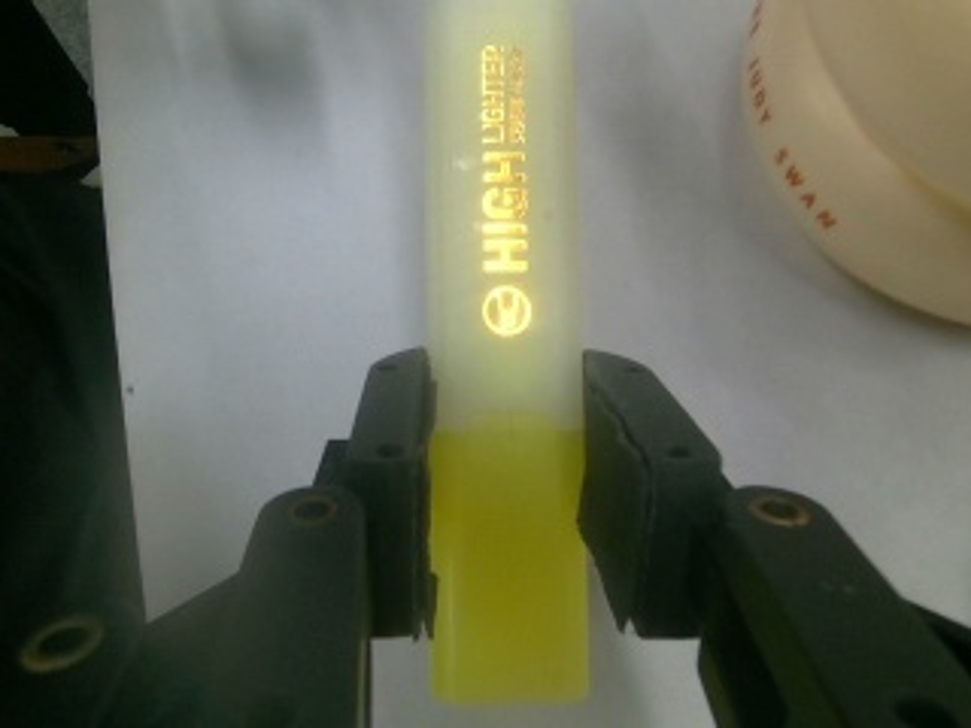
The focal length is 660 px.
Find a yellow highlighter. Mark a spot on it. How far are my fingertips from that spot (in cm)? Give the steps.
Where the fingertips would meet: at (497, 401), depth ≈ 11.2 cm
Yellow highlighter: at (505, 450), depth ≈ 8.2 cm
Forward = object depth - fingertip depth = 8.2 - 11.2 = -3.0 cm
Right of the fingertips ≈ -0.1 cm
Down from the fingertips ≈ 0.4 cm
Straight-line distance = √(forward² + right² + down²) = √((-3.0)² + (-0.1)² + 0.4²) = 3.0 cm
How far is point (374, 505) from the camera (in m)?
0.067
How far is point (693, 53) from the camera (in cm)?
15.4
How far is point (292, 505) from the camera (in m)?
0.065
